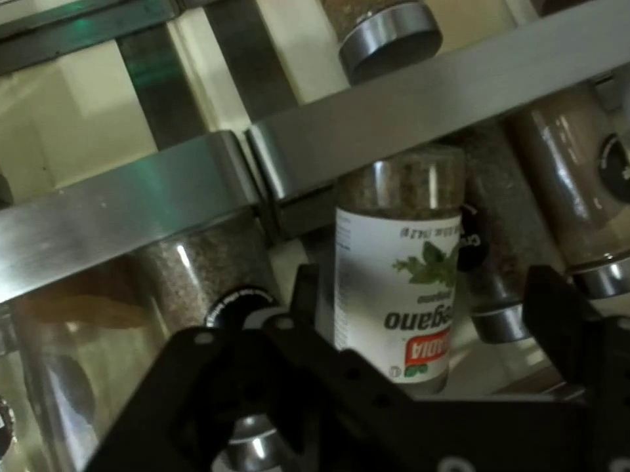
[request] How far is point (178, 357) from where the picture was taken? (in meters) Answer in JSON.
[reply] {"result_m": 0.106}
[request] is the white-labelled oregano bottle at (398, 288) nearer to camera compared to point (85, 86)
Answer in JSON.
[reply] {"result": true}
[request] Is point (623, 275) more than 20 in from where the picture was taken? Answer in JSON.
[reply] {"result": false}
